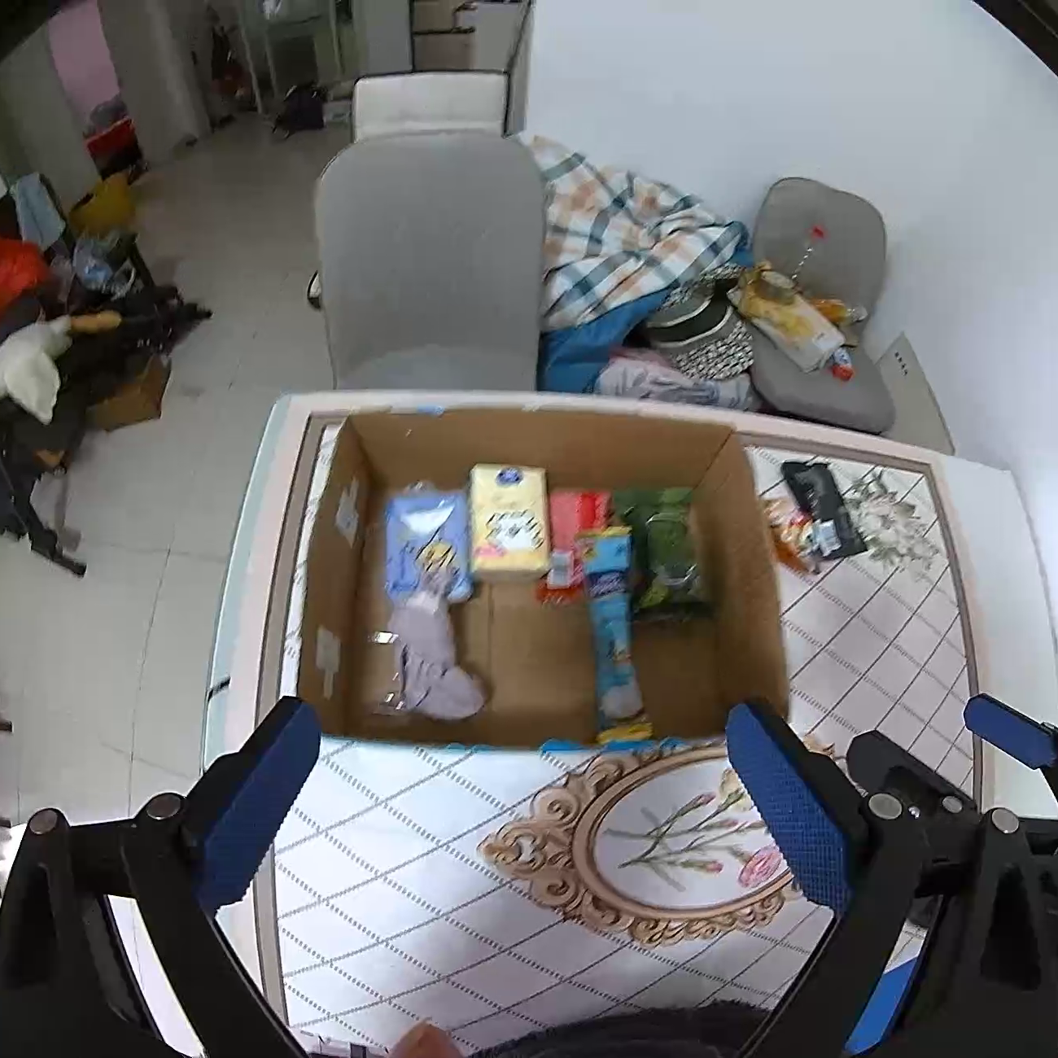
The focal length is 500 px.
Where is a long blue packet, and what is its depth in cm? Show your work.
Location: (615, 636)
Edges: (604, 529), (626, 739)
Apparent span = √((626 − 604)² + (739 − 529)²) = 211 px
Physical span ≈ 16.9 cm
Depth = focal length × physical span ÷ apparent span = 500 × 16.9 ÷ 211 = 40.0 cm
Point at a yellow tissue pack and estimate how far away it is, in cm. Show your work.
Location: (509, 522)
Edges: (470, 522), (548, 519)
Apparent span = √((548 − 470)² + (522 − 519)²) = 78 px
Physical span ≈ 6.4 cm
Depth = focal length × physical span ÷ apparent span = 500 × 6.4 ÷ 78 = 41.0 cm
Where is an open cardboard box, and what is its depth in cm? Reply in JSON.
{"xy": [343, 644], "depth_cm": 37.6}
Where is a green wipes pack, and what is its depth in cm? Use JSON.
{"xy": [664, 550], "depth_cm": 39.2}
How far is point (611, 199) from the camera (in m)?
0.882
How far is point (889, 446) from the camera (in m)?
0.527
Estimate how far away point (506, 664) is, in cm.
40.4
